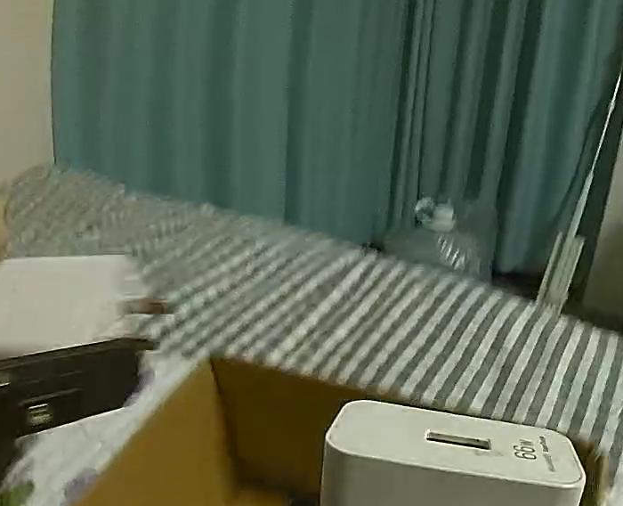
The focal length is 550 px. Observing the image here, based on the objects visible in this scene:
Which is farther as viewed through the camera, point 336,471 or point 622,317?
point 622,317

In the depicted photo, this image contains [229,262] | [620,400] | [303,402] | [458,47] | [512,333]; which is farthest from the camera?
[458,47]

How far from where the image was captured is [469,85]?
7.045 feet

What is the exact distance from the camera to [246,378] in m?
0.30

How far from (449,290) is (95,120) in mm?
902

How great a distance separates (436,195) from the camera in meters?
2.37

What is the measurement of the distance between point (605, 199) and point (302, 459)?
199.8cm

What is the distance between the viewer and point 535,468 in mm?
87

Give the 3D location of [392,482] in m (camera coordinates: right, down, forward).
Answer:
(0.013, 0.040, 0.089)

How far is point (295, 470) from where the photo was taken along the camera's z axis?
0.32 metres

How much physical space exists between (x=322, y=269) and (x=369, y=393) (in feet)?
1.10

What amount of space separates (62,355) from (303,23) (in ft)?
5.42

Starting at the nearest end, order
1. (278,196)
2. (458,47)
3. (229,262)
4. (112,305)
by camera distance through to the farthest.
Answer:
1. (112,305)
2. (229,262)
3. (278,196)
4. (458,47)

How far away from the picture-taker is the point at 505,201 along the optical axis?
2.17 metres

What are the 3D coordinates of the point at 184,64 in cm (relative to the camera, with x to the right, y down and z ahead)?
(-33.0, -47.6, 130.5)

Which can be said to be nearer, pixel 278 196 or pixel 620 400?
pixel 620 400

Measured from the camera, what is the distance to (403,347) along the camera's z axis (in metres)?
0.47

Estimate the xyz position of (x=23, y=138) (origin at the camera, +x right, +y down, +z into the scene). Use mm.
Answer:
(-549, -238, 928)

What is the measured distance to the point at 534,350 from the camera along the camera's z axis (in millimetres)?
451

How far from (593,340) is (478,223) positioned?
1.65 m

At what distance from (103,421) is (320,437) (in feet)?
0.66

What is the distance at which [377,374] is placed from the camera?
44.1 centimetres

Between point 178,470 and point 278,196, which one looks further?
point 278,196
